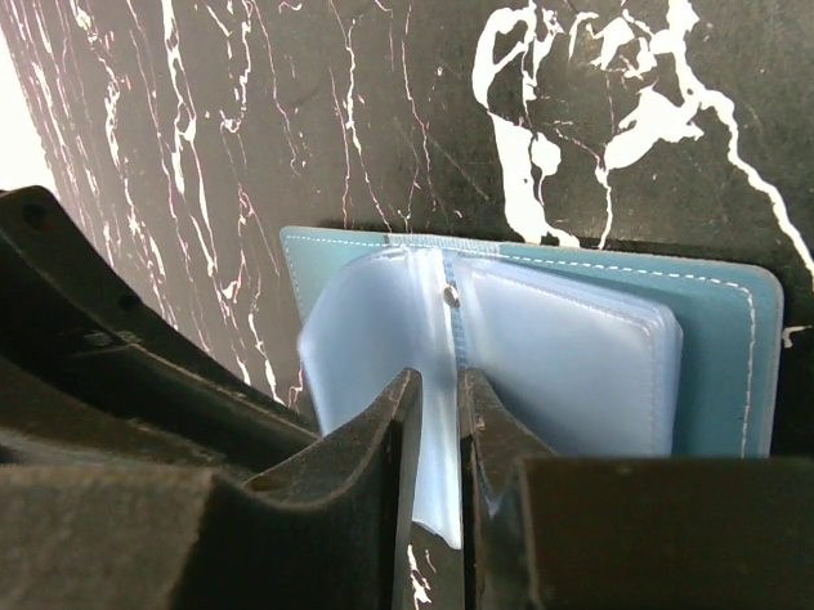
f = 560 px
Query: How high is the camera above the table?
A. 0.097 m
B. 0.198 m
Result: A
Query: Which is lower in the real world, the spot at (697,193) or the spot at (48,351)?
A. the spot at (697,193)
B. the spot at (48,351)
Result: A
